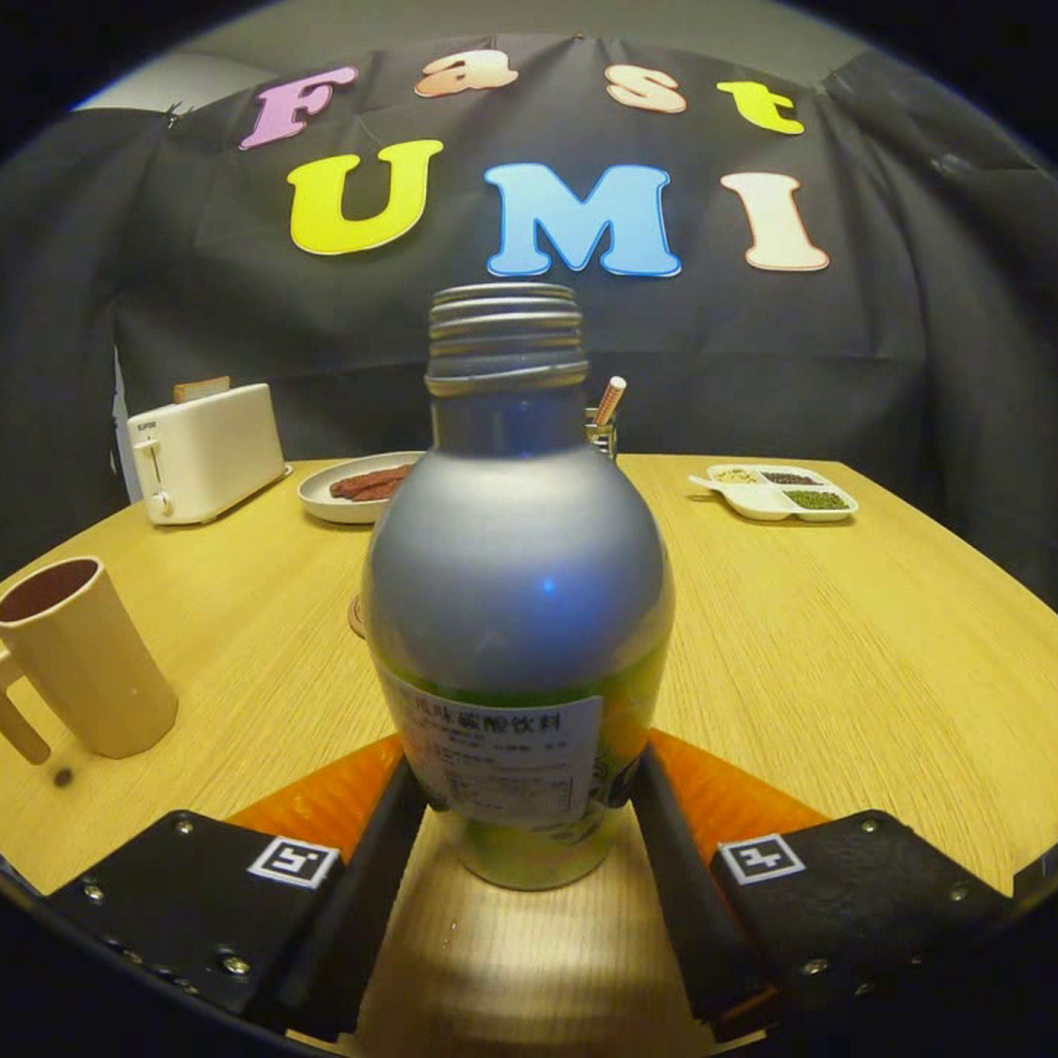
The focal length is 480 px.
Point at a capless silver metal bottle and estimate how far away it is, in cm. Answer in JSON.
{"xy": [517, 575], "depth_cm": 7.5}
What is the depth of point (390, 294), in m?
0.725
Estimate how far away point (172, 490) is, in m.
0.473
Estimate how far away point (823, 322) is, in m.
0.610
